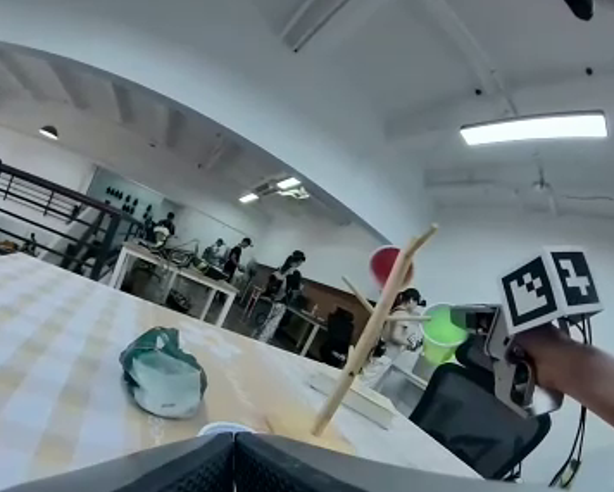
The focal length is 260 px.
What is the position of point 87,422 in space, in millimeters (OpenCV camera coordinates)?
(-195, 156, 145)

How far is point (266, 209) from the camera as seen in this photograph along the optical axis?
18.800 ft

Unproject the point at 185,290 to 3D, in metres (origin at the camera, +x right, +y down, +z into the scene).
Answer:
(-2.040, 0.716, 4.051)

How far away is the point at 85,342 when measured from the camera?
26.6cm

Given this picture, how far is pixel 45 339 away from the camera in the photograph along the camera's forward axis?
0.21m

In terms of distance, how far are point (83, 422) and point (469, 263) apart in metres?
4.12

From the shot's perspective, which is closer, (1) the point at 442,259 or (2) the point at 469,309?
(2) the point at 469,309

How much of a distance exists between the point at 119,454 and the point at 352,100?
3889 mm

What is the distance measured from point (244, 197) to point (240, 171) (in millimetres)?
546

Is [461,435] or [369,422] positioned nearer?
[369,422]

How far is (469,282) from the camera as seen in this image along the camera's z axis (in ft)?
11.02

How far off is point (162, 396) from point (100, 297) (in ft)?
1.35

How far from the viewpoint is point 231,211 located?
539.7 cm

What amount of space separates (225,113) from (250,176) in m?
2.96

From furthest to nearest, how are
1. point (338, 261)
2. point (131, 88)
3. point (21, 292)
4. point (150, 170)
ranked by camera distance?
point (338, 261) > point (150, 170) > point (131, 88) > point (21, 292)

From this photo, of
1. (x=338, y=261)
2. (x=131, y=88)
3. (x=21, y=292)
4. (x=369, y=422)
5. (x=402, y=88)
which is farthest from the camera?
(x=338, y=261)

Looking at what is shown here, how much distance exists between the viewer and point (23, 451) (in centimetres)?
7.6

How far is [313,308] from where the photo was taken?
512.6 centimetres

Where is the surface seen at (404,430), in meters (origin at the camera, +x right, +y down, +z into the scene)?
(0.291, 0.470, 0.601)

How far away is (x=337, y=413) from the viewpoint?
19.99 inches

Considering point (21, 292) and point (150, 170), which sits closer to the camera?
point (21, 292)

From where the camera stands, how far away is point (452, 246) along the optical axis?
12.444 feet

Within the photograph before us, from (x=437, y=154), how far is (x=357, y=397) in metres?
3.81
